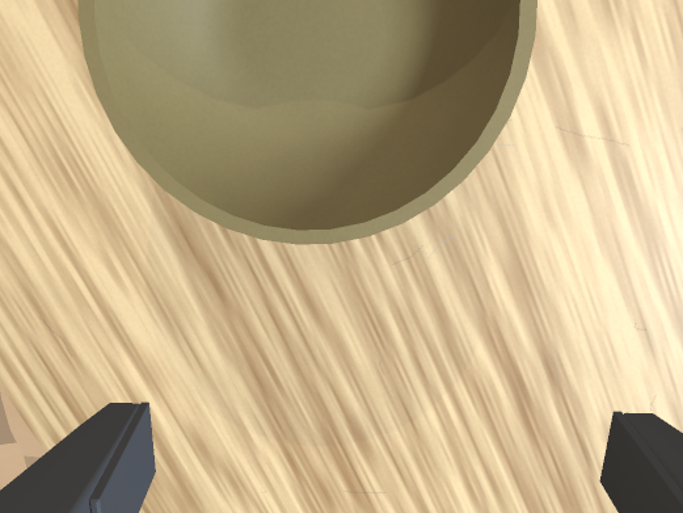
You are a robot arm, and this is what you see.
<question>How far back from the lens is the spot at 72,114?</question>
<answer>The depth is 0.143 m.</answer>
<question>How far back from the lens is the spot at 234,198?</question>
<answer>The depth is 0.126 m.</answer>
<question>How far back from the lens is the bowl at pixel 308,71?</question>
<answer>The depth is 0.136 m.</answer>
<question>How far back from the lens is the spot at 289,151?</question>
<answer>The depth is 0.138 m.</answer>
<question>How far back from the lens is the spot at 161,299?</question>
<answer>The depth is 0.158 m.</answer>
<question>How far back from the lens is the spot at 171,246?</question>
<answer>The depth is 0.153 m.</answer>
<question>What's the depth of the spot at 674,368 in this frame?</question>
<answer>0.161 m or so.</answer>
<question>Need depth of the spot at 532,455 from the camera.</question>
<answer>Around 0.170 m.</answer>
